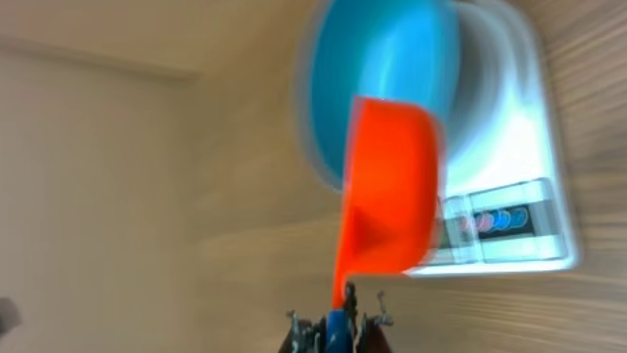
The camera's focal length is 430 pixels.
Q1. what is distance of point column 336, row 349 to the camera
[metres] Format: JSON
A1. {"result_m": 0.076}

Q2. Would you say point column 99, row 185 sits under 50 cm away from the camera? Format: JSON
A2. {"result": false}

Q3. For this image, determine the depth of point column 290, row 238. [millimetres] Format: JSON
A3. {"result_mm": 615}

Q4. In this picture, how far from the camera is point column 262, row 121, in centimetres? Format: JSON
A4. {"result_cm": 70.3}

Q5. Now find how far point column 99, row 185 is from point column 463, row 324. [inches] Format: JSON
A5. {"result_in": 32.4}

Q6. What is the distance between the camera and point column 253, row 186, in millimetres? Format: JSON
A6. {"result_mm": 729}

